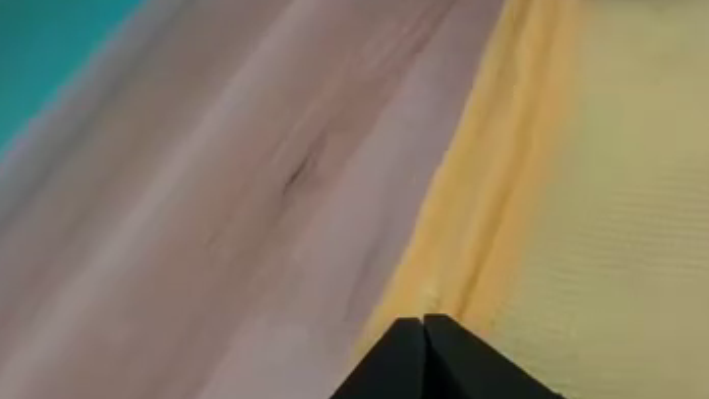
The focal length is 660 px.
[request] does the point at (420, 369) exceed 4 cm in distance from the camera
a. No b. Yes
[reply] b. Yes
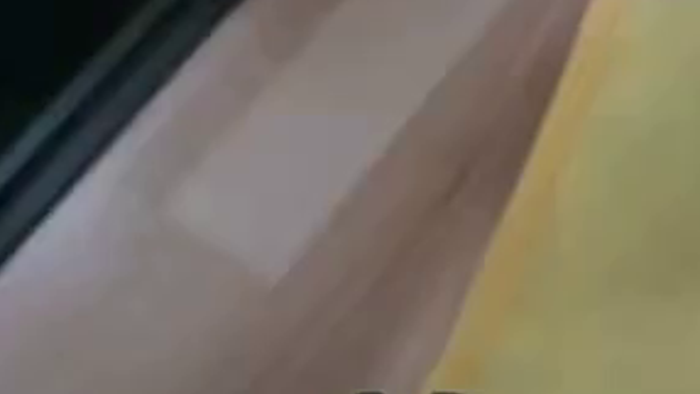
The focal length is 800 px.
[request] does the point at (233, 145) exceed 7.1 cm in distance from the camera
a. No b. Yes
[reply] b. Yes
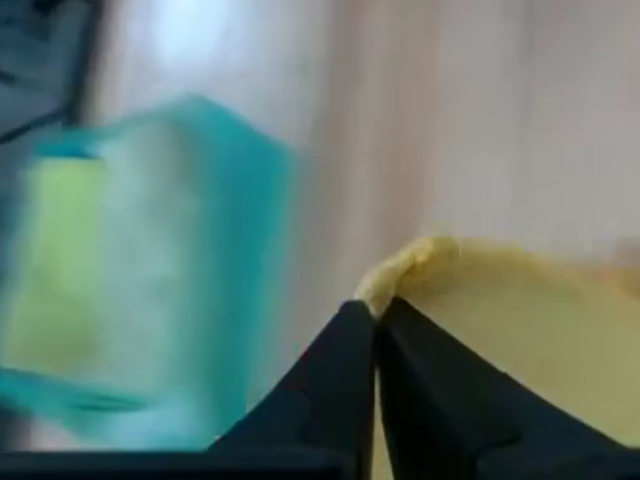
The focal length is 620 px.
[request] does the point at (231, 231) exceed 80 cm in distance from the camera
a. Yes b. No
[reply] b. No
